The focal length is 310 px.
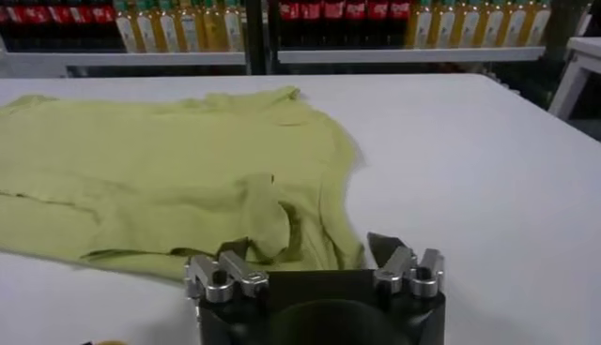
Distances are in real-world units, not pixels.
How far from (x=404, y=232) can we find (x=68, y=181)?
1.099 ft

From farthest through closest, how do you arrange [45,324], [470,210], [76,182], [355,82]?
[355,82] > [76,182] > [470,210] > [45,324]

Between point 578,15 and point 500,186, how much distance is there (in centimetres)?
95.6

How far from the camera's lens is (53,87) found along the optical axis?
1.848ft

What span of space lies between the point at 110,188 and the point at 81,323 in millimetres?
146

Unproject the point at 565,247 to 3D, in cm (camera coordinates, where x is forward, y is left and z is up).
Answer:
(24.3, -20.6, -5.6)

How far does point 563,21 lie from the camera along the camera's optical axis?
36.93 inches

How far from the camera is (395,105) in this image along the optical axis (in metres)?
0.475

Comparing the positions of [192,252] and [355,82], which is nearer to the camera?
[192,252]

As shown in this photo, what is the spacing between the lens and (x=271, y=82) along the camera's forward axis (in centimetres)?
56.8

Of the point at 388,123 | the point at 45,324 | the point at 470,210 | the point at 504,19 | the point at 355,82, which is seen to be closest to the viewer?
the point at 45,324

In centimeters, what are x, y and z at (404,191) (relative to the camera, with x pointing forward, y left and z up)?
(30.3, -9.8, -1.5)

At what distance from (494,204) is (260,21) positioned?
85.6 cm

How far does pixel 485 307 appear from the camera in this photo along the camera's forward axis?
0.202 metres

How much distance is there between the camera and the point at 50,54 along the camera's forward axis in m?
1.052

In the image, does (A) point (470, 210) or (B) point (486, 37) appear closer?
(A) point (470, 210)

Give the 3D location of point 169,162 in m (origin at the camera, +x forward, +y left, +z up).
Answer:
(0.352, 0.152, 0.015)

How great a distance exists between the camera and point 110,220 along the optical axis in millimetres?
265

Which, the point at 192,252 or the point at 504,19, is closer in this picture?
the point at 192,252

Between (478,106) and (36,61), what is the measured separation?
1357mm

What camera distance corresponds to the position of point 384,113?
453mm

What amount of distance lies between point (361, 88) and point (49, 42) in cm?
115.1

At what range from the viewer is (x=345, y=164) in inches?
13.34
